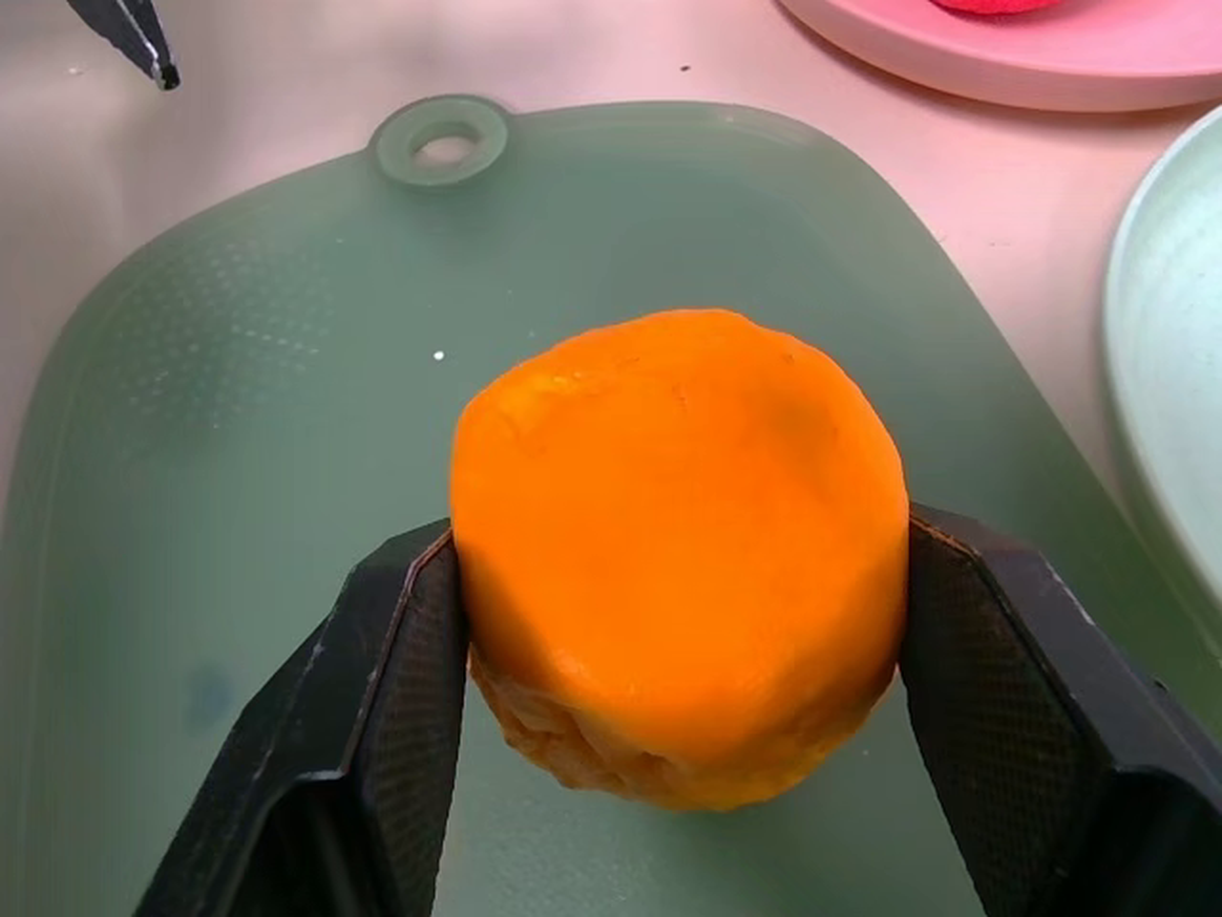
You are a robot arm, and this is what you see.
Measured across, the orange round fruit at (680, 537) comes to 0.050 m.
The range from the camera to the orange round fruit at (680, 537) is 0.080 m.
